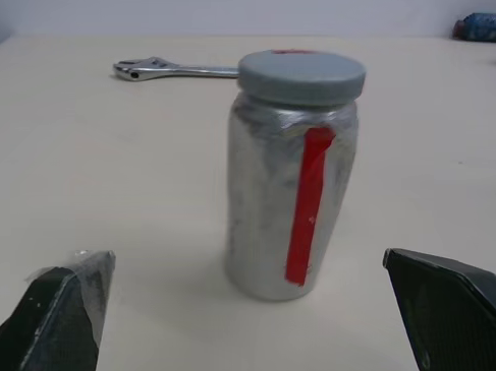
Compute the real length of the jar seen at x=292, y=188.
a: 4.4 in b: 8.0 in c: 14.5 in
a: 4.4 in
Please tell me the depth of the jar seen at x=292, y=188 as seen from the camera.
a: 6.3 in b: 9.4 in c: 4.3 in
a: 6.3 in
Set the gripper width for the jar seen at x=292, y=188: how wide is it?
a: 2.0 in b: 1.0 in c: 0.2 in d: 0.5 in
a: 2.0 in
